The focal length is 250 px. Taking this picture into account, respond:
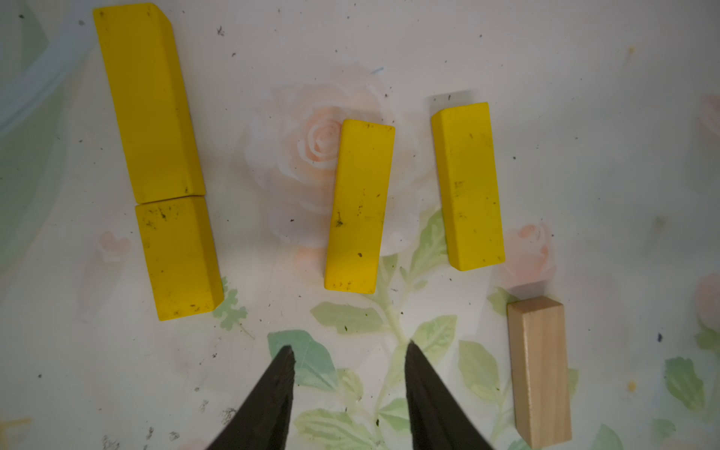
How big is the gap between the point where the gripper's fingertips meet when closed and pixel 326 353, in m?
0.073

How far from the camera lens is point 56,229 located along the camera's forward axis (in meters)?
0.144

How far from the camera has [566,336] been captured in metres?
0.173

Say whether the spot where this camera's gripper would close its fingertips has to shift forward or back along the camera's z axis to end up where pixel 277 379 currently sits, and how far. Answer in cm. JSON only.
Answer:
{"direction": "back", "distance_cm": 2.0}

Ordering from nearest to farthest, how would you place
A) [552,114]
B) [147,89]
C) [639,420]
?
[147,89] < [552,114] < [639,420]

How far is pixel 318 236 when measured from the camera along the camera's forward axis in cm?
15.5

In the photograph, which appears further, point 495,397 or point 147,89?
point 495,397

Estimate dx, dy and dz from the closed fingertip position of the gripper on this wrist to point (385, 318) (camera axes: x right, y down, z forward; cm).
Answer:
(2.1, 1.0, 6.6)

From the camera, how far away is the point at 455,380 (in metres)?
0.169

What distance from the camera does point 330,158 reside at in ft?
0.502

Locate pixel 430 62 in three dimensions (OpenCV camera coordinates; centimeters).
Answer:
(4.8, -8.9, 15.3)

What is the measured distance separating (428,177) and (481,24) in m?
0.091

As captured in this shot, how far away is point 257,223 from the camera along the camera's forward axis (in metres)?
0.151

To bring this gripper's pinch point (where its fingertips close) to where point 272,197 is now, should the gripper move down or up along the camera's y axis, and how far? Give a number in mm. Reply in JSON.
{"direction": "up", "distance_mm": 62}

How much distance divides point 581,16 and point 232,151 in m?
0.229

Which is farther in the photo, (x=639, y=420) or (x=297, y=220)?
(x=639, y=420)

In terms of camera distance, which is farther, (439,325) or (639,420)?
(639,420)

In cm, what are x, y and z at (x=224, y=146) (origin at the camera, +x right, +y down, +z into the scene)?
(-7.5, -3.9, 14.7)

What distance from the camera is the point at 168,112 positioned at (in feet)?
0.427

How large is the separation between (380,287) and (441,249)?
4.5cm

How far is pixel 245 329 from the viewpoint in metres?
0.154

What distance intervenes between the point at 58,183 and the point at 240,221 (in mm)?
102

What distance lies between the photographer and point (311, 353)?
0.159m

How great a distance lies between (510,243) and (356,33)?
0.156m

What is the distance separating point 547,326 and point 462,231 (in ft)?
0.261

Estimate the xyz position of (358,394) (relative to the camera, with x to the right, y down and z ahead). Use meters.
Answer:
(0.004, 0.107, 0.164)

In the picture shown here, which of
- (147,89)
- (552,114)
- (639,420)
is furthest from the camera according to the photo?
(639,420)
